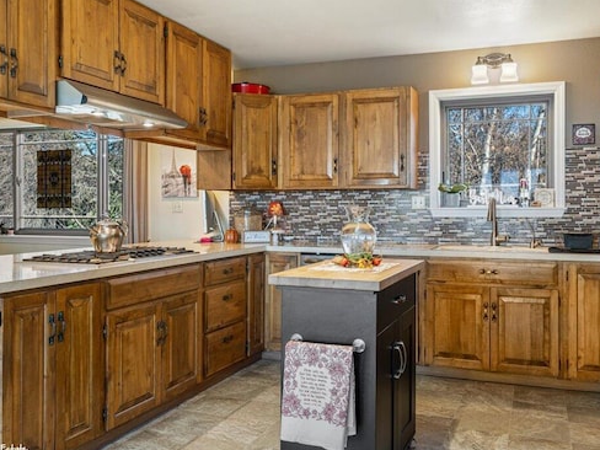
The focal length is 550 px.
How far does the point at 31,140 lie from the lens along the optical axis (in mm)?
6537

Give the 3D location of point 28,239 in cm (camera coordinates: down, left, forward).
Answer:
(16, 309, 635)

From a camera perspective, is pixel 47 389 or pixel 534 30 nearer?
pixel 47 389

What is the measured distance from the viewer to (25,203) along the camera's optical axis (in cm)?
657

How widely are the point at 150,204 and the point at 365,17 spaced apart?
2.84 m

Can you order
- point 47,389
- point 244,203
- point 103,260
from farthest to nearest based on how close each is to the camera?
point 244,203, point 103,260, point 47,389

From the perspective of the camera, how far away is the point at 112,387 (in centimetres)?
276

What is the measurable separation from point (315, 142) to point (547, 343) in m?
2.30

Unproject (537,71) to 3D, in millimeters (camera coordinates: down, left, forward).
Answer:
(-1185, -1842, 4196)

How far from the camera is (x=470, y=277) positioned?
3.78 meters

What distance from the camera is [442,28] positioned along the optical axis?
3.90 m

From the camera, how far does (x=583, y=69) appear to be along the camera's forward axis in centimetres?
408

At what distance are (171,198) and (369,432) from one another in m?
3.72

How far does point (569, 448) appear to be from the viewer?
2.73 metres

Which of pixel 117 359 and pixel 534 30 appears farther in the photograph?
pixel 534 30

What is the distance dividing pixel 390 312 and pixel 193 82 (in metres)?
2.56

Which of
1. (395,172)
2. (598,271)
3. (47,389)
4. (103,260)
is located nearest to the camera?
(47,389)

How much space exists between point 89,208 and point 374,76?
3.51 meters

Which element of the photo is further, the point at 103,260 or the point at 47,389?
the point at 103,260

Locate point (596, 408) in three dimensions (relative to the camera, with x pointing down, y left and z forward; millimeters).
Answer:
(1118, -1806, 3303)

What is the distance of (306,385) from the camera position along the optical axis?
2.03 metres

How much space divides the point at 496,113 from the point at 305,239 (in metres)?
1.91

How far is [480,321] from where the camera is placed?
12.4 feet
